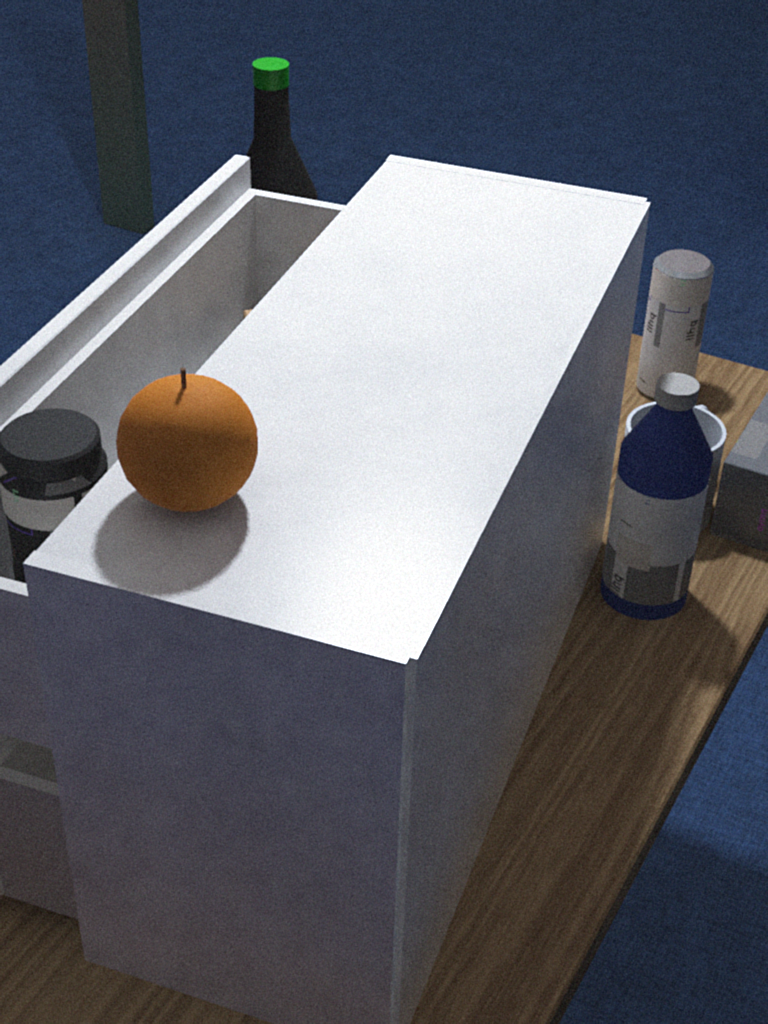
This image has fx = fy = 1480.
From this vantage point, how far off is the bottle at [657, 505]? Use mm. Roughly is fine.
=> 1066 mm.
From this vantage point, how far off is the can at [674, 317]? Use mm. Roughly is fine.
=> 1323 mm.
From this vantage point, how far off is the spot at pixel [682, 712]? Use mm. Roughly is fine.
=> 1051 mm.
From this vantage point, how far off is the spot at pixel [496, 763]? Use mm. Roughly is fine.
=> 933 mm.
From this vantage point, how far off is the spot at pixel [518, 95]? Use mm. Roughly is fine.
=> 3970 mm.
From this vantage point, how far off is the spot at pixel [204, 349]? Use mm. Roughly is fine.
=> 1085 mm.
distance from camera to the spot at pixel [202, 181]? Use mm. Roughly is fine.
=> 3485 mm.
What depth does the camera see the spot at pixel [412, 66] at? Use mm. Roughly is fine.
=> 4125 mm.
